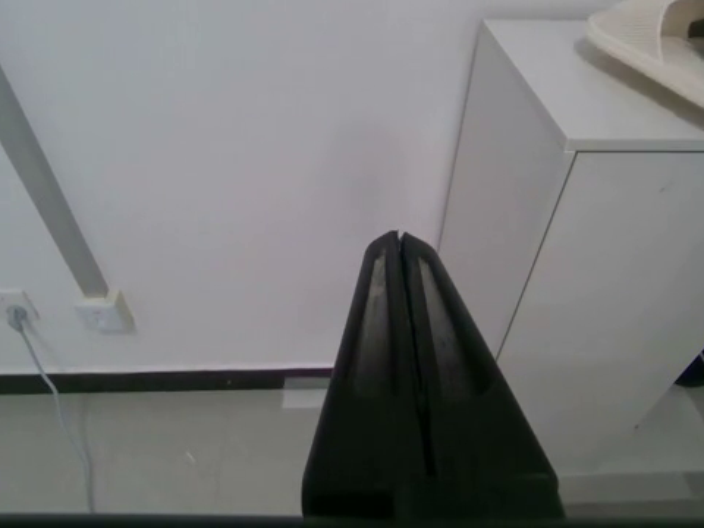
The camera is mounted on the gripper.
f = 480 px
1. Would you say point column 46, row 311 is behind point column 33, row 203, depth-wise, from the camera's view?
yes
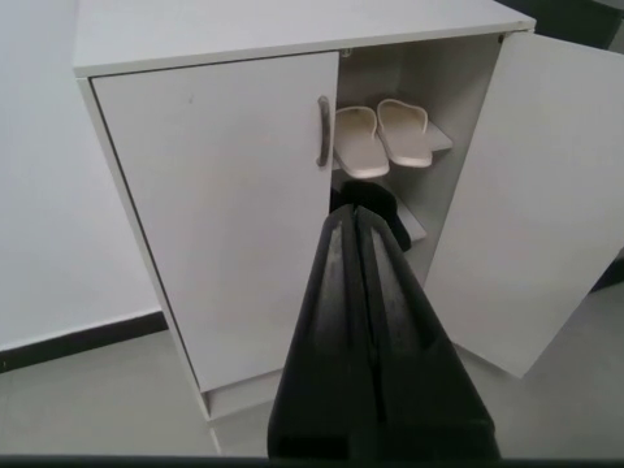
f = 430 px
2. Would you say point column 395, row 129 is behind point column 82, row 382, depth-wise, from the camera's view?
no
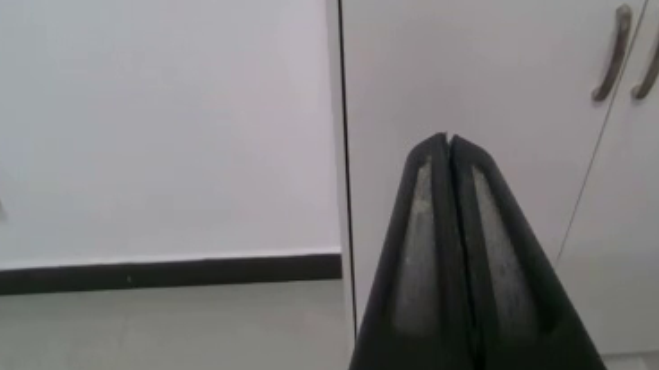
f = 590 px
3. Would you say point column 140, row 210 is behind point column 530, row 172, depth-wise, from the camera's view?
yes
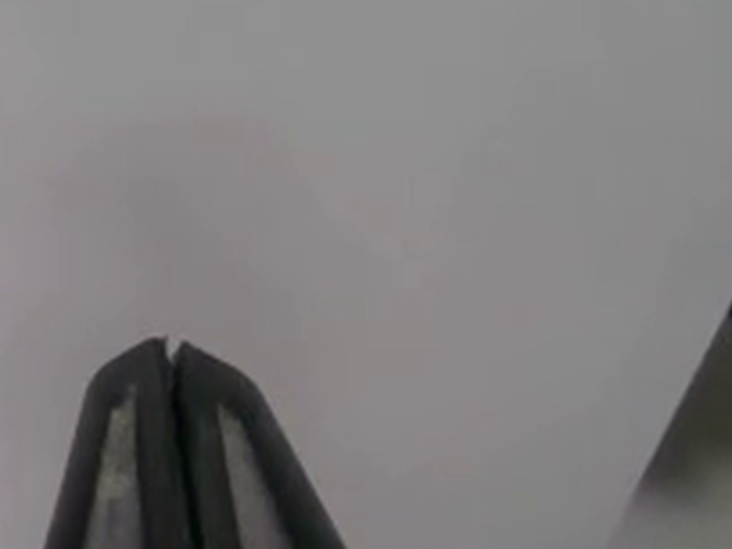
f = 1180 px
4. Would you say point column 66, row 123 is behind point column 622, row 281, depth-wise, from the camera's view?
no
